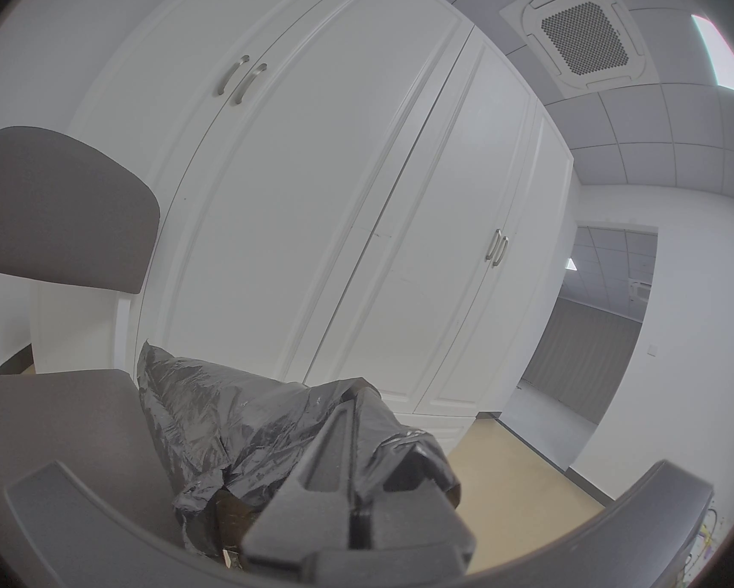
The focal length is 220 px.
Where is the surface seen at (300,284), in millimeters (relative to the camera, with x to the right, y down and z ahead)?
(-138, -19, 449)

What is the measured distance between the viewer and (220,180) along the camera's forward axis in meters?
0.340

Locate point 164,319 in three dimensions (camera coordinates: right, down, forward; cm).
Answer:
(-41.9, 5.3, 35.4)

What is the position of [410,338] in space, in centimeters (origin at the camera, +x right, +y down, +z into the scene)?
(11.9, 12.2, 59.5)

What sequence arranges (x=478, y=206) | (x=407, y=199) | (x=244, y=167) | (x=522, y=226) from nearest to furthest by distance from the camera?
1. (x=244, y=167)
2. (x=407, y=199)
3. (x=478, y=206)
4. (x=522, y=226)

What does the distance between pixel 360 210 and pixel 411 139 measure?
222 millimetres

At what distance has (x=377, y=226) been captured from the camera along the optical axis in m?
0.481

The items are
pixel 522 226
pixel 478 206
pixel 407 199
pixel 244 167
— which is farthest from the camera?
pixel 522 226

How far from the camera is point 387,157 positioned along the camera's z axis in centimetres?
44.8

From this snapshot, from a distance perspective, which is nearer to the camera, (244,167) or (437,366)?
(244,167)

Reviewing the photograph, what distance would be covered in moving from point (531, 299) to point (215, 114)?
1.150 metres

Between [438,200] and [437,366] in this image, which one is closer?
[438,200]

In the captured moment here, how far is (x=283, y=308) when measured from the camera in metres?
0.448

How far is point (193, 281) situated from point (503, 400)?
8.887 ft

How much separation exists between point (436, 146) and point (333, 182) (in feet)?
0.952

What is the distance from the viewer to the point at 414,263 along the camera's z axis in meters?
0.541

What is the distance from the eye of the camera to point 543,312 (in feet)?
6.330

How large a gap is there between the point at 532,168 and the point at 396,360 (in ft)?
2.738

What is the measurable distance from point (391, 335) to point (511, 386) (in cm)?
228.4

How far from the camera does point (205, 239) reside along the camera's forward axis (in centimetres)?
35.6

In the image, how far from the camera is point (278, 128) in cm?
35.3

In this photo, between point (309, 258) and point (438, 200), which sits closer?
point (309, 258)

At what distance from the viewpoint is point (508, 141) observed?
56.5 centimetres
